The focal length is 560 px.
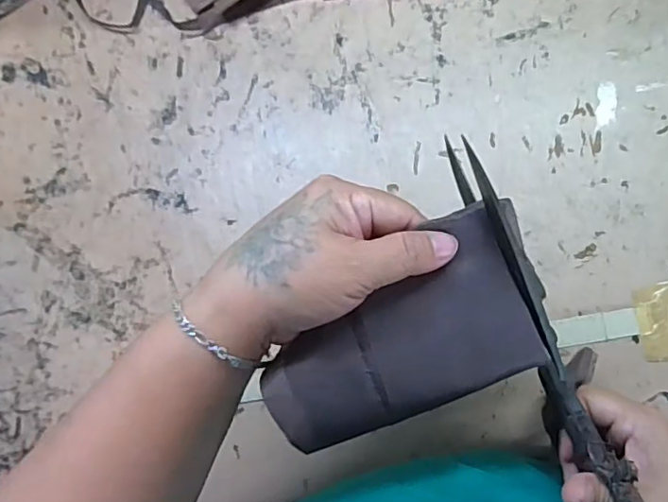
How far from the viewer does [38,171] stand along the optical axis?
463mm

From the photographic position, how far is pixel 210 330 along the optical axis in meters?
0.241

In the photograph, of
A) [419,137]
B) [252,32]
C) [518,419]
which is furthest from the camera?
[252,32]

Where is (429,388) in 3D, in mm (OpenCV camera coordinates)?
(46, 66, 262)

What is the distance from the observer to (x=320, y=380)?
26.4cm

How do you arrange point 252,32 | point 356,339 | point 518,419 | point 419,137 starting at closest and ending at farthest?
point 356,339
point 518,419
point 419,137
point 252,32

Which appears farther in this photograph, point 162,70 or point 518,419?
point 162,70

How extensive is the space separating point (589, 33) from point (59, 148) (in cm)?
39.2

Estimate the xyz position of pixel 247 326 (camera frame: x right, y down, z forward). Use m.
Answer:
(-0.034, 0.032, 0.241)

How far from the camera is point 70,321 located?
440mm

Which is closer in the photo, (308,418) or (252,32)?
(308,418)

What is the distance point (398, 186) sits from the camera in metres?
0.406

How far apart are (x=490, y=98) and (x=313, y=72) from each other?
0.130m

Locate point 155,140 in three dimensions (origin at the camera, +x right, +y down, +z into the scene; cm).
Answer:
(-12.4, -7.7, 45.0)

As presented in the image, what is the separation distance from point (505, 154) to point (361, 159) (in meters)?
0.102

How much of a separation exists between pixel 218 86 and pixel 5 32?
166mm

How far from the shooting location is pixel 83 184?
45.6 cm

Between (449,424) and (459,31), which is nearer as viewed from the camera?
(449,424)

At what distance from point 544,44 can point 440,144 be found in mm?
103

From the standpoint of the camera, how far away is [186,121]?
1.467ft

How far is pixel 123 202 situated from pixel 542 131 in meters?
0.305

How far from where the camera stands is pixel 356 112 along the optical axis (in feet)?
1.379

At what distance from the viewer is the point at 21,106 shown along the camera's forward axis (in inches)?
18.73
